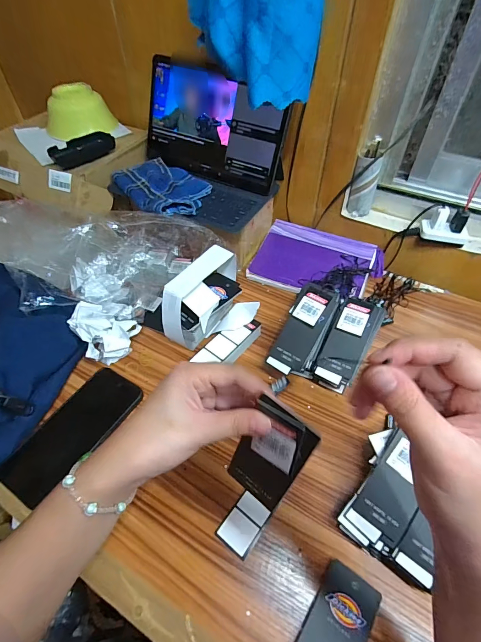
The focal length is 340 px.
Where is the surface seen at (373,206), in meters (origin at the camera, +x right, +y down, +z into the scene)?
(0.250, -0.217, 0.638)

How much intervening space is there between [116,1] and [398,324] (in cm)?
71.4

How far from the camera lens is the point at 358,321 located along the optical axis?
46.4 centimetres

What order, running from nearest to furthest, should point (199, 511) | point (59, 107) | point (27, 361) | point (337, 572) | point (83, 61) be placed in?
point (337, 572)
point (199, 511)
point (27, 361)
point (59, 107)
point (83, 61)

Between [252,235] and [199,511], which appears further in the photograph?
[252,235]

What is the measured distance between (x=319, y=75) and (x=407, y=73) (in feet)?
0.409

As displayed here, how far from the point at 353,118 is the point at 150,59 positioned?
38.3cm

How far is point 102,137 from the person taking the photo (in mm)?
623

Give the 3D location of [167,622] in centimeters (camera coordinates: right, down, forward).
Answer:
(-6.8, 27.9, 31.2)

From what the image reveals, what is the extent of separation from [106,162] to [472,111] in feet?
1.965

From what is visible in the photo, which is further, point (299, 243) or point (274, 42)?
point (299, 243)

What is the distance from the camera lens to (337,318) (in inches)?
18.50

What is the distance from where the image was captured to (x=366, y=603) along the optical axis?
1.027 ft

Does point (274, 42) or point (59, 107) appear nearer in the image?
point (274, 42)

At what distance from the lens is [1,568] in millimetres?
236

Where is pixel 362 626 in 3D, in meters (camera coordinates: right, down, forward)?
(0.109, 0.274, 0.303)

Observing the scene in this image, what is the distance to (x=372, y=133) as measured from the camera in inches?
21.85

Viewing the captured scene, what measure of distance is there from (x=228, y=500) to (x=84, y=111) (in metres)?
0.723

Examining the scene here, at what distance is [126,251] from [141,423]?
1.268 feet

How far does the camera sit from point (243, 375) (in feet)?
0.775

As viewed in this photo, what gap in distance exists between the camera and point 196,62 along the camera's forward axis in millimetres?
556

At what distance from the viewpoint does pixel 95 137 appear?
0.621 meters

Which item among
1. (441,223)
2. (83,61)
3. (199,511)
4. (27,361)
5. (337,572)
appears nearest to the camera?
(337,572)
